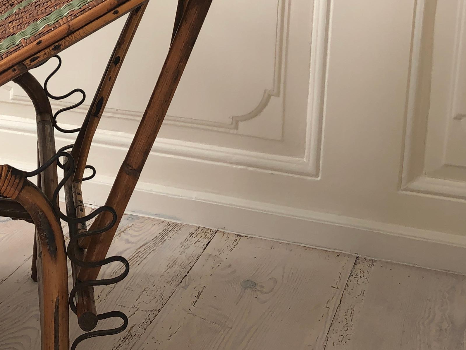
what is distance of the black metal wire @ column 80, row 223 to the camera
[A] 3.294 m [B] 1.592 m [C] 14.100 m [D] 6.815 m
[B] 1.592 m

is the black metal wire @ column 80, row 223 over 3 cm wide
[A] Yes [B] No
[A] Yes

